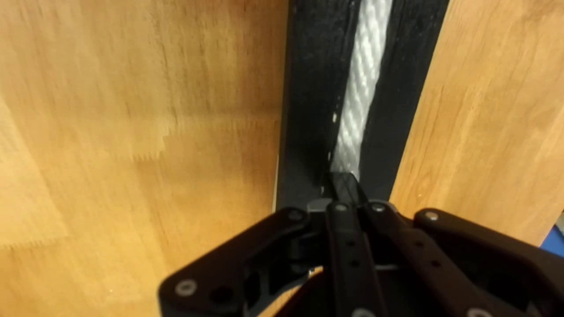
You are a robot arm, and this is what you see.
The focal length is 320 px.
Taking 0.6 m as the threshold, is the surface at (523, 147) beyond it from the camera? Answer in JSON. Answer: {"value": false}
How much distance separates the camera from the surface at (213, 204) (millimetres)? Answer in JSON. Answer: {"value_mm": 243}
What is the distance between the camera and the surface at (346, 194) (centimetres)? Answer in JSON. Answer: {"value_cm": 14}
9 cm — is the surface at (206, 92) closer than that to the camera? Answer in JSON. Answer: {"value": false}
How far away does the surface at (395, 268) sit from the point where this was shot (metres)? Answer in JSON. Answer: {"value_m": 0.10}
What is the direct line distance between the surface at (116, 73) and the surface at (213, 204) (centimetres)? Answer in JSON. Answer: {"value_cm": 11}
